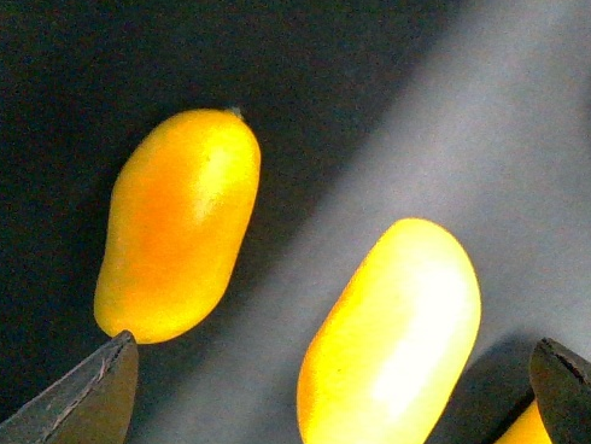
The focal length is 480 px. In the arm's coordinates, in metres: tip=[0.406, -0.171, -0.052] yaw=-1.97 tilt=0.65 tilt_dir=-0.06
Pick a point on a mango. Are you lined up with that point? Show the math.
Mango: pixel (388, 354)
Going straight down, the gripper lands at: (370, 320)
Offset right in the image ≈ 0.008 m
Offset up in the image ≈ -0.013 m
Image right, in the arm's axes = (cos(yaw), sin(yaw)) = (cos(-1.97), sin(-1.97)) = (-0.389, -0.921)
Image up, in the arm's axes = (-sin(yaw), cos(yaw)) = (0.921, -0.389)
Move = offset right · image right + offset up · image up = 0.008 · (-0.389, -0.921) + (-0.013) · (0.921, -0.389) = (-0.015, -0.002) m
New position = tip + move = (0.406, -0.171) + (-0.015, -0.002) = (0.391, -0.173) m
Distance to move = √((-0.015)² + (-0.002)²) = 0.015 m
Lined up (within 0.02 m)? 0.015 < 0.02, so yes
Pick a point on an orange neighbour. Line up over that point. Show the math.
Orange neighbour: pixel (180, 227)
Going straight down, the gripper lands at: (370, 320)
Offset right in the image ≈ -0.080 m
Offset up in the image ≈ 0.037 m
Image right, in the arm's axes = (cos(yaw), sin(yaw)) = (cos(-1.97), sin(-1.97)) = (-0.389, -0.921)
Image up, in the arm's axes = (-sin(yaw), cos(yaw)) = (0.921, -0.389)
Move = offset right · image right + offset up · image up = -0.080 · (-0.389, -0.921) + 0.037 · (0.921, -0.389) = (0.065, 0.059) m
New position = tip + move = (0.406, -0.171) + (0.065, 0.059) = (0.471, -0.112) m
Distance to move = √(0.065² + 0.059²) = 0.088 m
Lined up before the move (within 0.02 m)? 0.088 ≥ 0.02, so no
